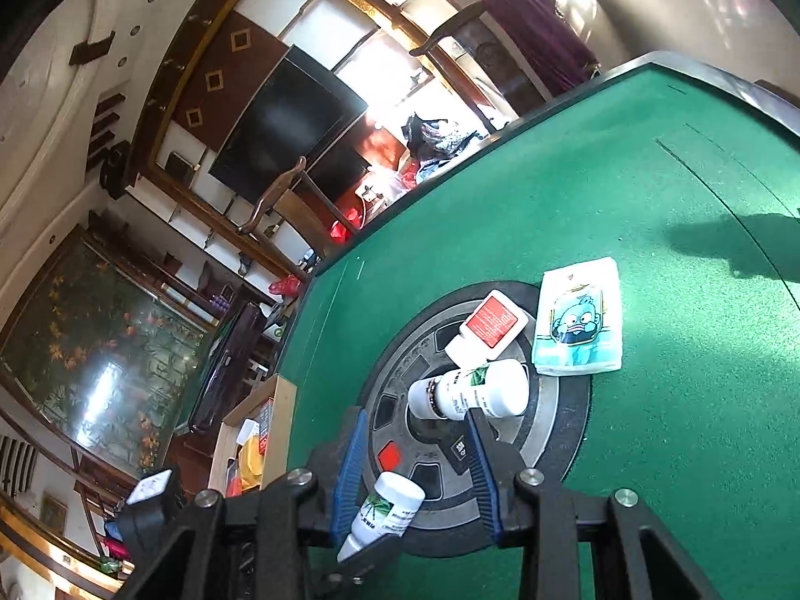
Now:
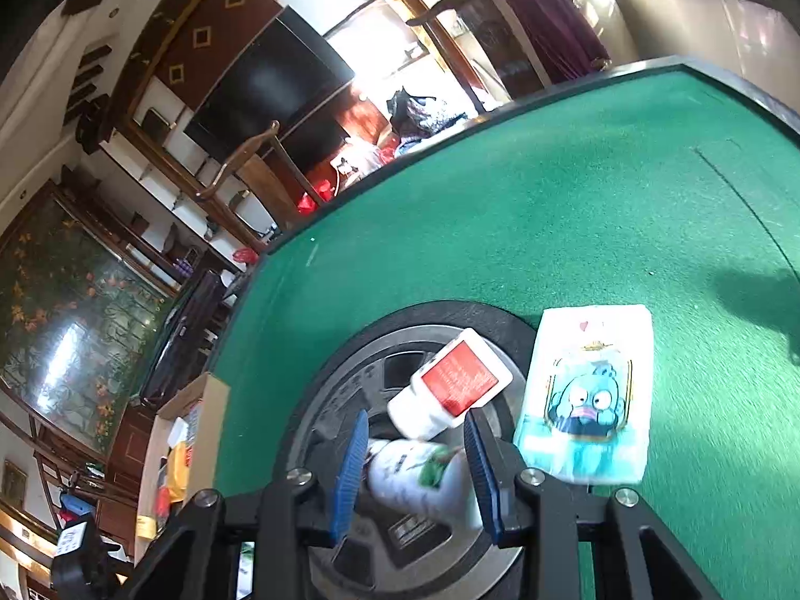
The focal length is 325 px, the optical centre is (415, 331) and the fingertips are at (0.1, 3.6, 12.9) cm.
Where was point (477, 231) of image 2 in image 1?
[494, 230]
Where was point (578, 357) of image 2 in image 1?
[568, 296]
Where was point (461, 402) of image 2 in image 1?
[495, 336]
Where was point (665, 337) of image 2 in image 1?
[631, 277]
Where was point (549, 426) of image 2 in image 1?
[553, 339]
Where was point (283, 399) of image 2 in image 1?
[352, 381]
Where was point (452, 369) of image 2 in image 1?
[486, 315]
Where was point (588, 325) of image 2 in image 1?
[573, 276]
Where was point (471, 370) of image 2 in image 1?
[499, 313]
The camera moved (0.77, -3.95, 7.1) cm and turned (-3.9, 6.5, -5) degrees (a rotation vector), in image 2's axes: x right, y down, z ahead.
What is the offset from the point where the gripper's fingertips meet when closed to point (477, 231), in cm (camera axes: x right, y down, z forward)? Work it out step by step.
Match in image 1: (494, 230)
Lens distortion: too large to triangulate
Depth ≈ 24.9 cm
Right of the camera ≈ 5.0 cm
Down from the camera ≈ -8.0 cm
From the fingertips = (right, down, depth) - fingertips = (5.0, -8.0, 24.9) - (0.1, 3.6, 12.9) = (4.9, -11.6, 12.0) cm
Between the fingers? no
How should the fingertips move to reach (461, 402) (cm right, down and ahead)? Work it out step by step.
Match in image 1: (495, 336)
Lens distortion: small
Without the rotation = (495, 336) rotated by (3.9, -6.5, 5) degrees = (457, 319)
Parallax in y = 319 - 402 = -83 px
Pixels from centre = 319 - 331 = -12 px
Depth = (focal length × move down - pixels from centre × move ahead) / parallax = (325 × (-3.95) - (-12) × 7.1) / (-83) = (-1283.75 - (-85.2)) / (-83) = -1198.55 / (-83) = 14.4 cm
Right of the camera = (x - centre x) × depth / focal length = (461 - 415) × 14.4 / 325 = 2.0 cm
Down from the camera = (y - centre y) × depth / focal length = (402 - 331) × 14.4 / 325 = 3.1 cm
From the fingertips = (right, down, depth) - fingertips = (2.0, 3.1, 14.4) - (0.1, 3.6, 12.9) = (1.9, -0.5, 1.5) cm
Between the fingers? maybe
